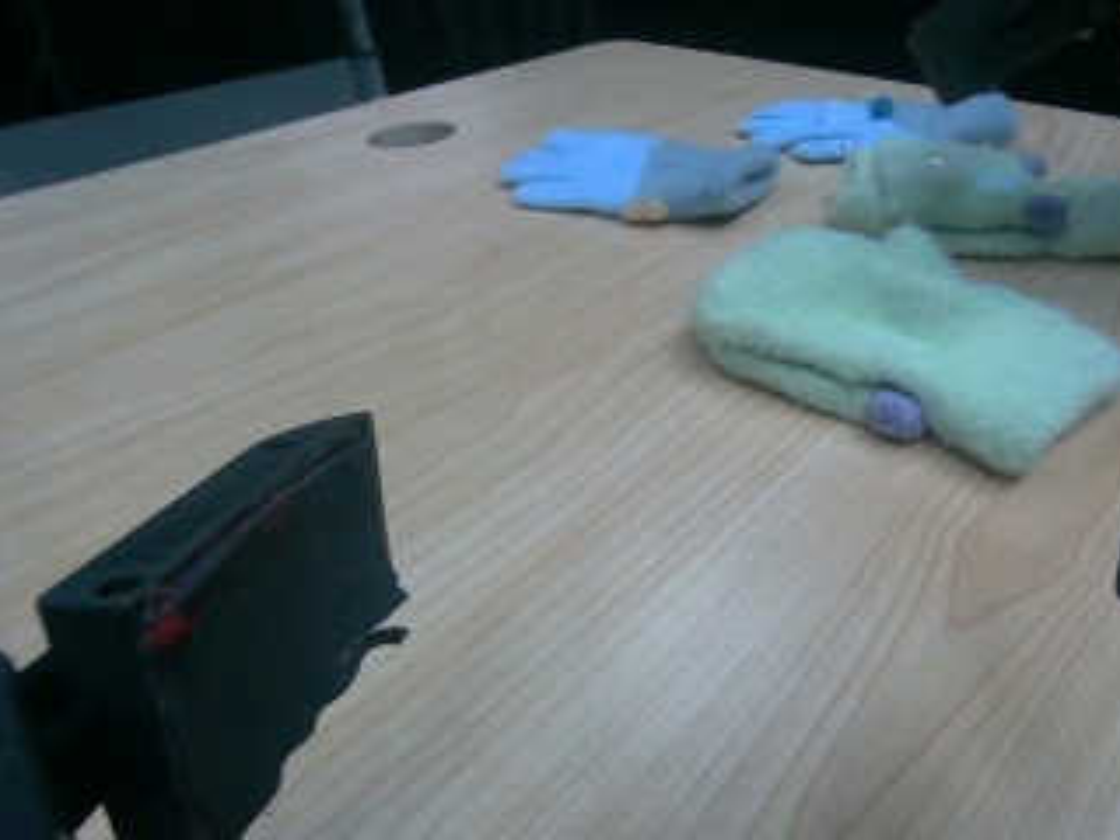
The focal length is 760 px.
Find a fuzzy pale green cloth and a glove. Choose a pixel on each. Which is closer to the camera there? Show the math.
Fuzzy pale green cloth: at (838, 316), depth ≈ 21.0 cm
Glove: at (614, 173), depth ≈ 33.9 cm
Compare the depths: 21.0 < 33.9
Answer: fuzzy pale green cloth
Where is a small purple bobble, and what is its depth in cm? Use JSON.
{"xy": [897, 414], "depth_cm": 19.3}
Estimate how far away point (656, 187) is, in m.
0.316
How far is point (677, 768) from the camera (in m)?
0.131
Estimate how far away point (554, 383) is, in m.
0.227
